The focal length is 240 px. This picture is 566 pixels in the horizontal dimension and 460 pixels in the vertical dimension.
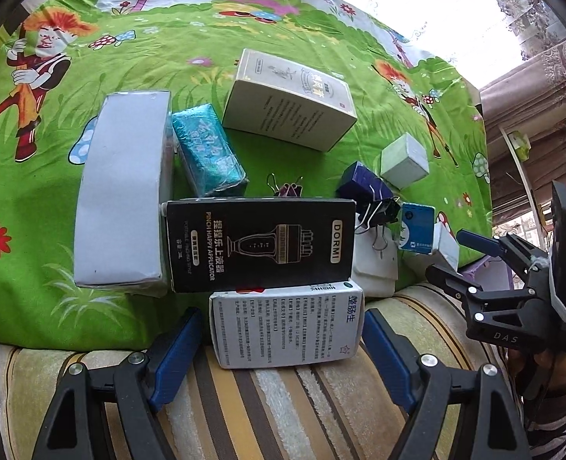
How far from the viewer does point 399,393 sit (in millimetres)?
62

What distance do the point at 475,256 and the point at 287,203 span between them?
1.224 feet

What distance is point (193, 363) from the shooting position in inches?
3.91

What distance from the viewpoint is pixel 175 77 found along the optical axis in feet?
0.57

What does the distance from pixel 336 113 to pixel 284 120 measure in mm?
39

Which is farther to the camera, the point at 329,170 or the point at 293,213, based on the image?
the point at 329,170

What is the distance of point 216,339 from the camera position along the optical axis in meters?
0.10

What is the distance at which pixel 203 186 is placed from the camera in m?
0.13

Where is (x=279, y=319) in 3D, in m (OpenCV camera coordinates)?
(-0.001, 0.038, 0.096)

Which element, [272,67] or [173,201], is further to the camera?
[272,67]

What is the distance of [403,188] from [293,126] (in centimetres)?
14.0

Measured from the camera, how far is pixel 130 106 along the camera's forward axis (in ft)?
0.26

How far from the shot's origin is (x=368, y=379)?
0.335 ft

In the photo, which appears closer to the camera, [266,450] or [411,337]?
[266,450]

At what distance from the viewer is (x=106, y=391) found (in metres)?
0.05

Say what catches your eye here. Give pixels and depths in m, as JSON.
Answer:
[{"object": "grey box", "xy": [125, 214], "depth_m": 0.070}, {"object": "cream box", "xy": [290, 102], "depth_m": 0.152}, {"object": "green cartoon cloth", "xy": [92, 307], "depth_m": 0.103}, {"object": "teal packet", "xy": [208, 154], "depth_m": 0.131}, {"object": "black DORMI box", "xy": [261, 245], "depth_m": 0.096}]

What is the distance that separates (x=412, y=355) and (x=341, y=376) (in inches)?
1.78

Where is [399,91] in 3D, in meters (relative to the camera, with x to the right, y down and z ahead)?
(0.219, -0.265, 0.355)
